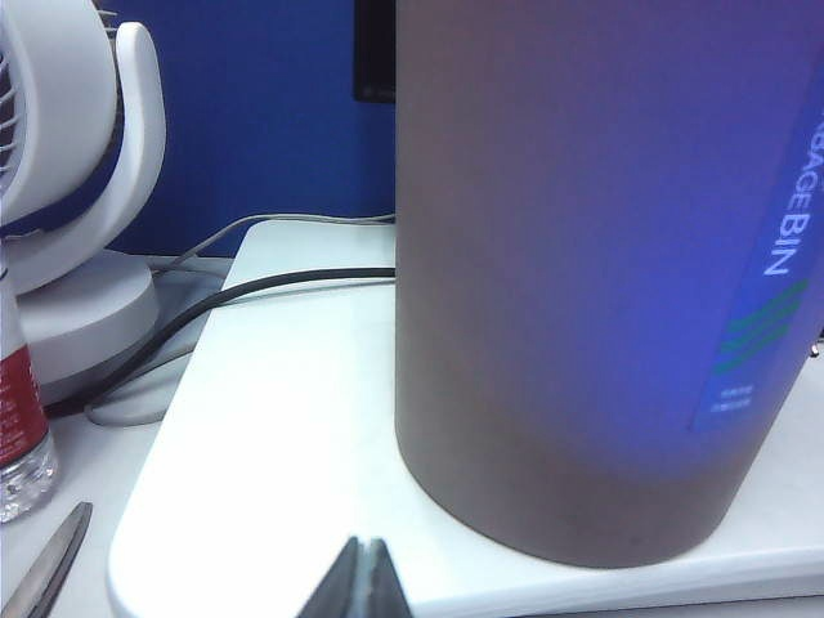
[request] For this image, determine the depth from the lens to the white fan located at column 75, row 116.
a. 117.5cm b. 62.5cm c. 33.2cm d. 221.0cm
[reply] c
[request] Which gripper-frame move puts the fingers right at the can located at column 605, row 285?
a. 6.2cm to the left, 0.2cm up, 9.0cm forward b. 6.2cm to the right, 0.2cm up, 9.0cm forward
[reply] b
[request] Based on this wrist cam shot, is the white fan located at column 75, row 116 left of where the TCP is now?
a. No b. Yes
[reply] b
